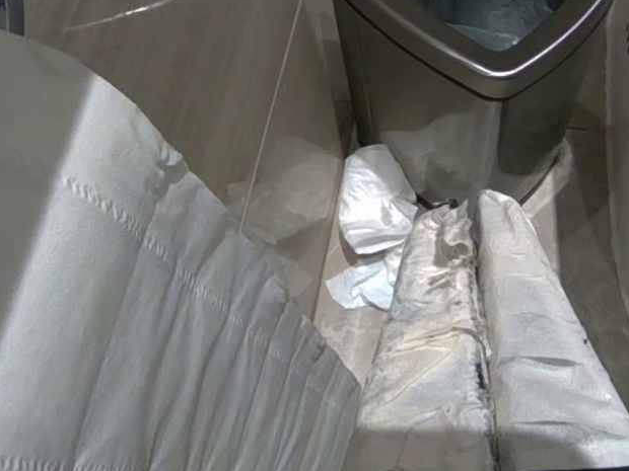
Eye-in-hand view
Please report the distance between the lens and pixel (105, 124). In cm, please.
Depth: 12.7 cm.
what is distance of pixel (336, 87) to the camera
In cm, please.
71.9 cm.
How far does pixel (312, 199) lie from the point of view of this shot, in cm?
I'd say 67.2 cm.
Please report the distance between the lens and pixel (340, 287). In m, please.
The camera is 0.733 m from pixel (340, 287).
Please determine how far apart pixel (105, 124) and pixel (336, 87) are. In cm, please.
Close to 61.2 cm.
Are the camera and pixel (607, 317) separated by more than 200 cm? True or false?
false
